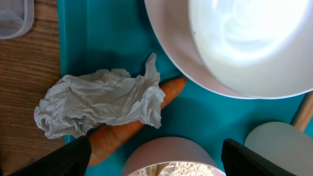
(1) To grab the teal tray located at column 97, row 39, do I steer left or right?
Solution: Left.
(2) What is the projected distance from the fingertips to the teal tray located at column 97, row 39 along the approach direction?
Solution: 7 centimeters.
